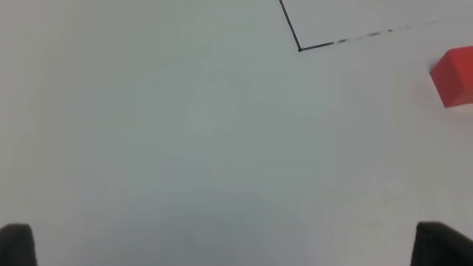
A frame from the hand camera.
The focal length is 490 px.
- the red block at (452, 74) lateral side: right
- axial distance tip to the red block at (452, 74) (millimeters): 309
